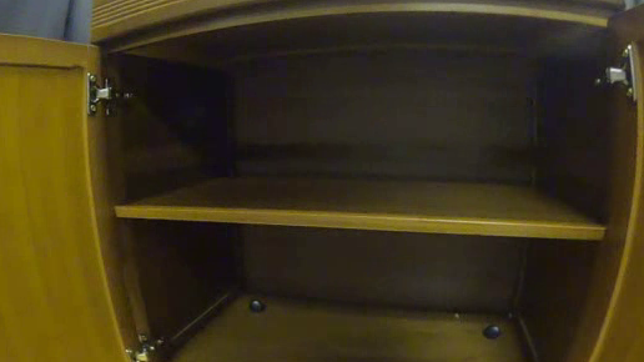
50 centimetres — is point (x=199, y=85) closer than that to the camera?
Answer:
yes
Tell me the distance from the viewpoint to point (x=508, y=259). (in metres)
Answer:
0.349 metres
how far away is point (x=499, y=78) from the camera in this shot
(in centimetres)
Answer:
32.8 centimetres
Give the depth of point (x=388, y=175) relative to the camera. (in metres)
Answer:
0.376 metres
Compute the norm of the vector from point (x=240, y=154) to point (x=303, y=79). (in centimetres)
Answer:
10.9 centimetres
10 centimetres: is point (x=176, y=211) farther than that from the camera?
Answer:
yes
